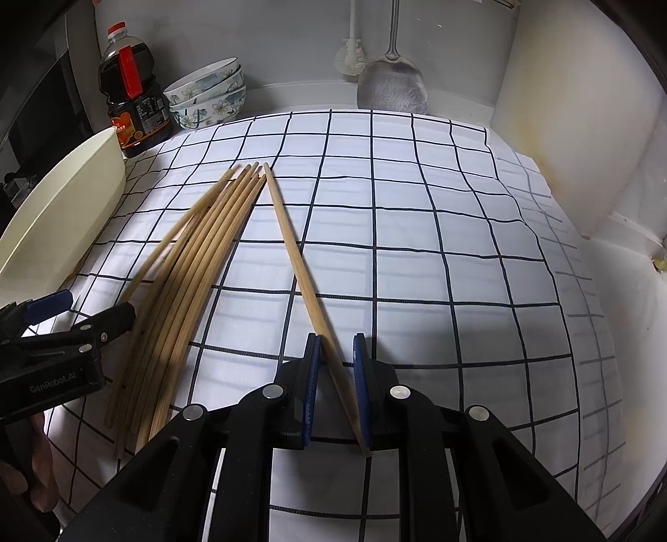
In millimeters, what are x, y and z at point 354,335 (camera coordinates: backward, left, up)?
(-129, -10, -26)

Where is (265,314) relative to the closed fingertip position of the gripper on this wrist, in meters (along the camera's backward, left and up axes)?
(-0.010, 0.040, 0.020)

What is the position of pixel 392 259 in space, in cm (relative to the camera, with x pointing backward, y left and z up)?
(-16.0, -3.7, 1.6)

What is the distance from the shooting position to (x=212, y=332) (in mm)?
133

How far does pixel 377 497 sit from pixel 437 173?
25.4 centimetres

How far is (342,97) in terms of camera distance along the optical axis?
1.059 feet

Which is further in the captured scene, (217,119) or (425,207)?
(217,119)

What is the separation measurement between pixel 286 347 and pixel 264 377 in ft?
0.06

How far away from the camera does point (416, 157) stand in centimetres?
22.9

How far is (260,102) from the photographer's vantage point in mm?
327

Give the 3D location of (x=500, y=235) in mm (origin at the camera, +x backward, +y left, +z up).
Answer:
(-168, -130, 39)

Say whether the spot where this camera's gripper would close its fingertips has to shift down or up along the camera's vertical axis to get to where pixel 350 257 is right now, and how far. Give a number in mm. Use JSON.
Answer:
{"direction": "up", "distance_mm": 54}

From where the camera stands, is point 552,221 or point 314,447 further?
point 552,221

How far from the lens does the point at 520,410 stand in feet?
0.34

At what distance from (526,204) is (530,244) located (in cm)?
6.8

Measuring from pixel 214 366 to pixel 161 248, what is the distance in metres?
0.11

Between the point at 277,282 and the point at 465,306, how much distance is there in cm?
11.4

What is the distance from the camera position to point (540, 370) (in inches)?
4.44

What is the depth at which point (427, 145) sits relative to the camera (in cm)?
23.5

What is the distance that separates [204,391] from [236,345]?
3.1 cm

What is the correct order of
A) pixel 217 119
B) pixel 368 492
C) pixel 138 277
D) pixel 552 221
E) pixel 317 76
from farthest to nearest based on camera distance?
pixel 317 76 → pixel 217 119 → pixel 552 221 → pixel 138 277 → pixel 368 492

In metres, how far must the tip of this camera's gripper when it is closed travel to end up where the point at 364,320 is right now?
0.02

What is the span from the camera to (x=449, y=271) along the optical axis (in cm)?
15.4

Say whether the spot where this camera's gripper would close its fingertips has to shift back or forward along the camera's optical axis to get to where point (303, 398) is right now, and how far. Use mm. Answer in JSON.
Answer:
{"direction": "back", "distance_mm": 54}

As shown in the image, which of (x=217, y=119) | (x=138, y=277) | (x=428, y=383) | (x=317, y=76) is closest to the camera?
(x=428, y=383)

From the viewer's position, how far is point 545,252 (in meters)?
0.16

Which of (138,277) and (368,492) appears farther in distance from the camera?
(138,277)
